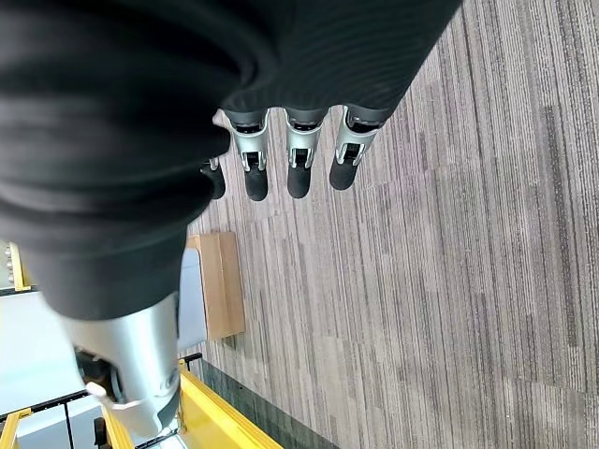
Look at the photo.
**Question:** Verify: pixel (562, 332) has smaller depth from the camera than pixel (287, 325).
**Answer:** Yes.

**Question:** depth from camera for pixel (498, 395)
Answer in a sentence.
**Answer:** Its depth is about 52.5 cm.

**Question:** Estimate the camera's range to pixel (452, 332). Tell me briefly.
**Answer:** Roughly 57.1 cm from the viewpoint.

